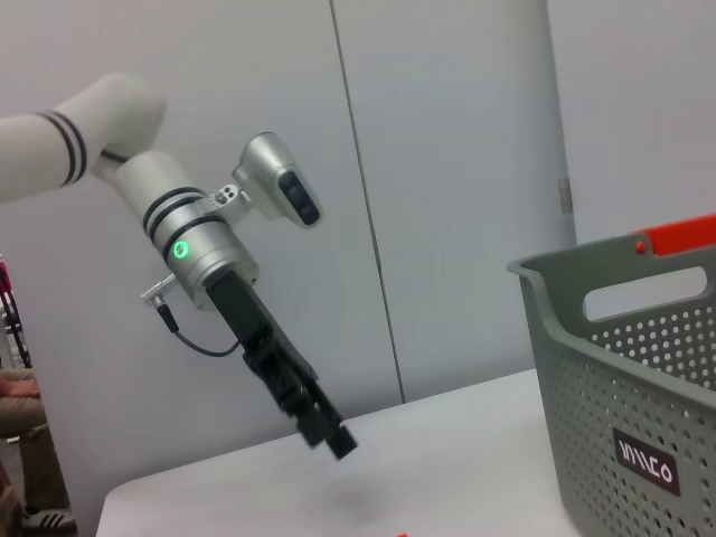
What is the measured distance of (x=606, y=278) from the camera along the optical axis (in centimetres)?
55.6

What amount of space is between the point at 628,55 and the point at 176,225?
51.3 centimetres

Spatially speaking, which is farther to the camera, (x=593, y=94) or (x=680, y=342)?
(x=593, y=94)

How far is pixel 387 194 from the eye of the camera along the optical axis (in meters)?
0.853

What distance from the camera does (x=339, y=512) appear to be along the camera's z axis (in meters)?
0.606

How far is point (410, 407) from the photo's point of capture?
0.829 metres

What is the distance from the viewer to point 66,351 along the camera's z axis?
2.595ft

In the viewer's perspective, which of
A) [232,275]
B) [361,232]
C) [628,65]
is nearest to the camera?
[232,275]

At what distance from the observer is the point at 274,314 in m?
0.840

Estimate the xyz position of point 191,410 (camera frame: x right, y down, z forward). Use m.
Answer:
(-0.210, 0.169, 0.828)

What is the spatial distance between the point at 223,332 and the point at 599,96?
20.67 inches

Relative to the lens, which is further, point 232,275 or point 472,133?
point 472,133

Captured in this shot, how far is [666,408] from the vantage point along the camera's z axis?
337 millimetres

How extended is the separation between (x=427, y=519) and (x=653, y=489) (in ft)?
0.783

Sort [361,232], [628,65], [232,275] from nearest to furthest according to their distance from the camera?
1. [232,275]
2. [628,65]
3. [361,232]

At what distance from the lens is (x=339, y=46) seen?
0.821 metres

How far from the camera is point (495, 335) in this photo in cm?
90.6

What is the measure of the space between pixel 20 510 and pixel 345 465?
2.653m

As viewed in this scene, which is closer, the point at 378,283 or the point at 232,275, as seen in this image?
the point at 232,275

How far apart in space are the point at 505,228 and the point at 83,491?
24.08 inches

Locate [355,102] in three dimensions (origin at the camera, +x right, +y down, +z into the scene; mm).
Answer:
(-12, -206, 830)

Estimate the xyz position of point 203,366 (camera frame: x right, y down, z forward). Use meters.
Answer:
(-0.197, 0.116, 0.825)

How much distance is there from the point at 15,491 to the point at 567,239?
283.1cm
